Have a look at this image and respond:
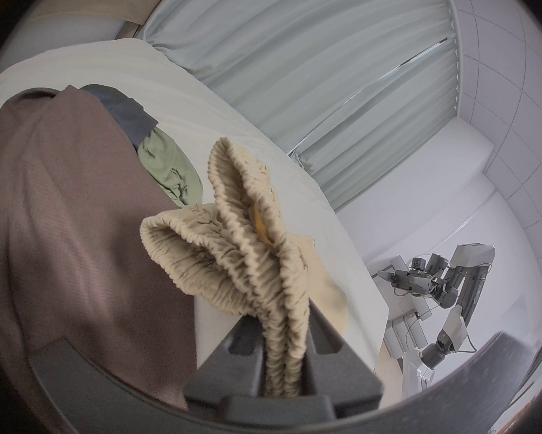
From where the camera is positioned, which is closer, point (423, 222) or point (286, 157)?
point (286, 157)

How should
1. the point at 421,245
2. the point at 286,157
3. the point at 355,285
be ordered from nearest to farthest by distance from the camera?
the point at 355,285, the point at 286,157, the point at 421,245

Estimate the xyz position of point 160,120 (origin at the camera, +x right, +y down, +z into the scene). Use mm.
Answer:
(-238, -201, 264)

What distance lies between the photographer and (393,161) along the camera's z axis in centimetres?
173.5

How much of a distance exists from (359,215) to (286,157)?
4.841ft

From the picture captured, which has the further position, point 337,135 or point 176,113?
point 337,135

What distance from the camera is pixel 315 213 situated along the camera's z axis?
31.29 inches

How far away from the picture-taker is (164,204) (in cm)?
16.9

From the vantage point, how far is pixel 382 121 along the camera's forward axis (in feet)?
3.98

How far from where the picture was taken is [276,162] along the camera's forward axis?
82.4 cm

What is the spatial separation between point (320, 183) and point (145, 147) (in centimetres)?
187.4

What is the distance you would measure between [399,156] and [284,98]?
181.1 cm

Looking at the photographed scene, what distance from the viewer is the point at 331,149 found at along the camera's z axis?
1.42 meters

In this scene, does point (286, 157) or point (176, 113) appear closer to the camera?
point (176, 113)

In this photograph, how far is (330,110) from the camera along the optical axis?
3.625 feet

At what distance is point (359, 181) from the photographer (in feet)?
6.24

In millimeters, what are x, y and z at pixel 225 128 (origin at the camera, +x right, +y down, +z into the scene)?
(-175, -328, 536)

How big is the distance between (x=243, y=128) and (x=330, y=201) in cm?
163.9

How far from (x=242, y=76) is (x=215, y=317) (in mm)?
1203

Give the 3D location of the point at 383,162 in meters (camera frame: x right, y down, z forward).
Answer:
(1.467, -0.705, 1.717)

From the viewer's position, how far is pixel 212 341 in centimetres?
14.2

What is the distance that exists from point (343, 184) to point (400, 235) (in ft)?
3.70

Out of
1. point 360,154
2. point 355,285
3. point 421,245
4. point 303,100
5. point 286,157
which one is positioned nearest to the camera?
point 355,285
